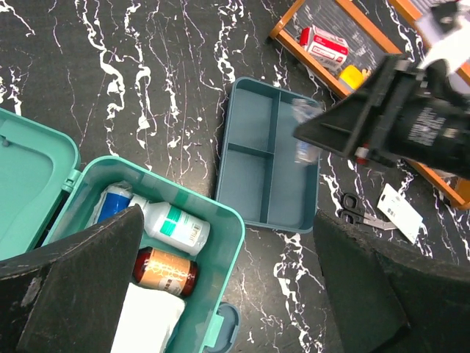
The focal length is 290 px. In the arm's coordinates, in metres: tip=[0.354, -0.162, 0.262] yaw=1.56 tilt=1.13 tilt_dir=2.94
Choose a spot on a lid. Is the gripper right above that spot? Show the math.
Lid: pixel (29, 191)
Going straight down, the gripper lands at: (166, 230)
Gap right in the image ≈ -0.130 m
Gap up in the image ≈ 0.031 m
Image right, in the arm's axes = (cos(yaw), sin(yaw)) = (cos(1.56), sin(1.56)) = (0.011, 1.000)
Image up, in the arm's axes = (-sin(yaw), cos(yaw)) = (-1.000, 0.011)
Move = gap right * image right + gap up * image up = -0.130 * (0.011, 1.000) + 0.031 * (-1.000, 0.011) = (-0.032, -0.130) m
Goal = tip + move = (0.354, -0.162) + (-0.032, -0.130) = (0.322, -0.292) m
Distance to move = sqrt((-0.032)^2 + (-0.130)^2) = 0.134 m
Lined up (within 0.02 m)? 0.134 >= 0.02, so no
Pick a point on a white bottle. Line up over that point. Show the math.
White bottle: pixel (176, 228)
Going straight down, the gripper lands at: (166, 230)
Gap right in the image ≈ 0.012 m
Gap up in the image ≈ 0.003 m
Image right, in the arm's axes = (cos(yaw), sin(yaw)) = (cos(1.56), sin(1.56)) = (0.011, 1.000)
Image up, in the arm's axes = (-sin(yaw), cos(yaw)) = (-1.000, 0.011)
Move = gap right * image right + gap up * image up = 0.012 * (0.011, 1.000) + 0.003 * (-1.000, 0.011) = (-0.003, 0.012) m
Goal = tip + move = (0.354, -0.162) + (-0.003, 0.012) = (0.351, -0.150) m
Distance to move = sqrt((-0.003)^2 + 0.012^2) = 0.012 m
Lined up before the move (within 0.02 m)? 0.012 < 0.02, so yes
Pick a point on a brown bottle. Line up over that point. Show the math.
Brown bottle: pixel (165, 271)
Going straight down, the gripper lands at: (166, 230)
Gap right in the image ≈ 0.001 m
Gap up in the image ≈ -0.045 m
Image right, in the arm's axes = (cos(yaw), sin(yaw)) = (cos(1.56), sin(1.56)) = (0.011, 1.000)
Image up, in the arm's axes = (-sin(yaw), cos(yaw)) = (-1.000, 0.011)
Move = gap right * image right + gap up * image up = 0.001 * (0.011, 1.000) + (-0.045) * (-1.000, 0.011) = (0.045, 0.001) m
Goal = tip + move = (0.354, -0.162) + (0.045, 0.001) = (0.399, -0.161) m
Distance to move = sqrt(0.045^2 + 0.001^2) = 0.045 m
Lined up before the move (within 0.02 m)? 0.045 >= 0.02, so no
